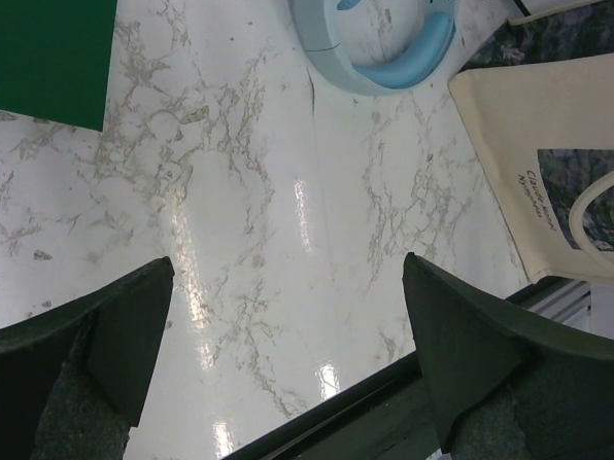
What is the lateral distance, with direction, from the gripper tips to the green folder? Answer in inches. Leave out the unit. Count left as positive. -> 6.1
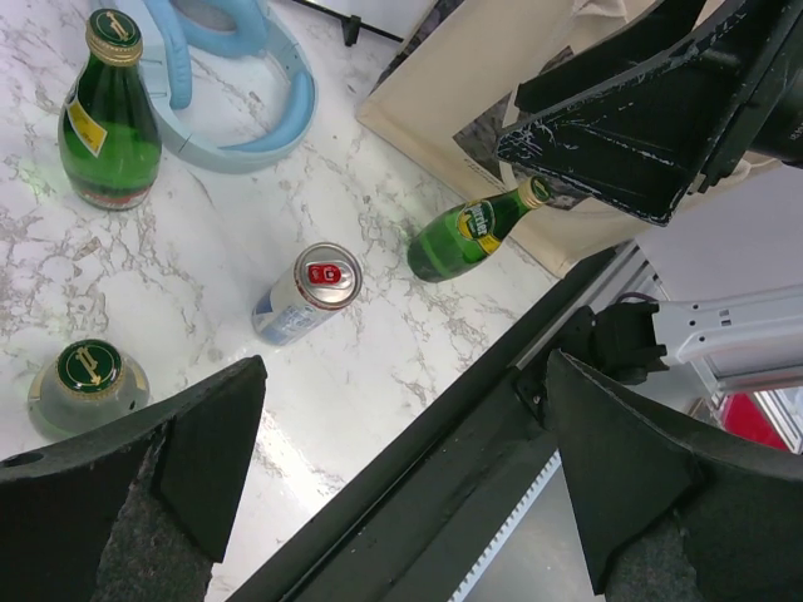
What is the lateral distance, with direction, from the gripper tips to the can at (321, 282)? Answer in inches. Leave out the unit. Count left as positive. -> 2.4
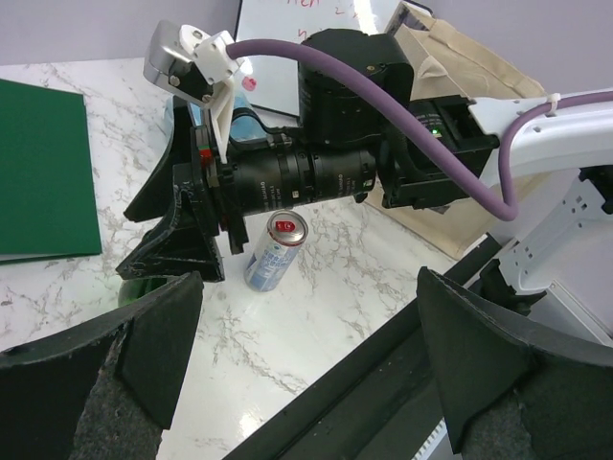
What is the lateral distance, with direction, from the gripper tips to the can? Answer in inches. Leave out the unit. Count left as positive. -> 1.2
